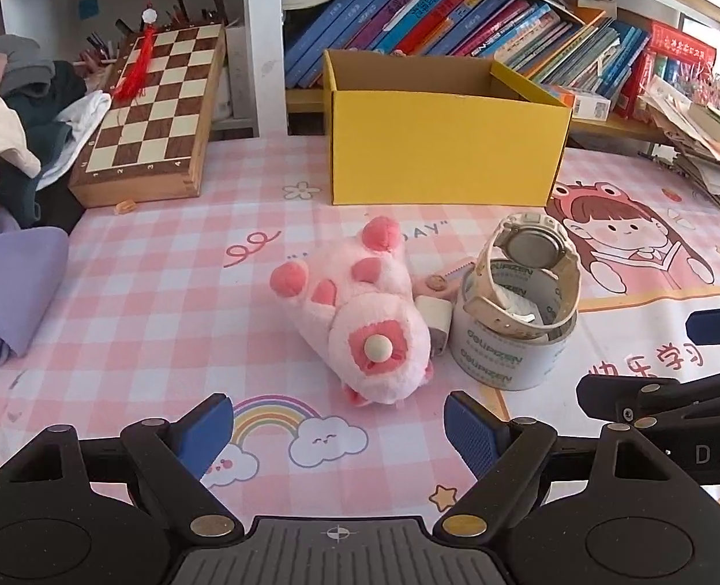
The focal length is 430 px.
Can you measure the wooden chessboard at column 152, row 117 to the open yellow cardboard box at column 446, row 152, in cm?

31.9 centimeters

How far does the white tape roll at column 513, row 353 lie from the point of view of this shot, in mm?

243 millimeters

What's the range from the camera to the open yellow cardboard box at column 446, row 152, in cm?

38.8 centimeters

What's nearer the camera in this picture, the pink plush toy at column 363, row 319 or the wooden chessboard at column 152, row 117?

the pink plush toy

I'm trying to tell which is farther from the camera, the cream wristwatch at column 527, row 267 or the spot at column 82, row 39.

the spot at column 82, row 39

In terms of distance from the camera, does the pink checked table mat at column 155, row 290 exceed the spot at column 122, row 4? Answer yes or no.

no

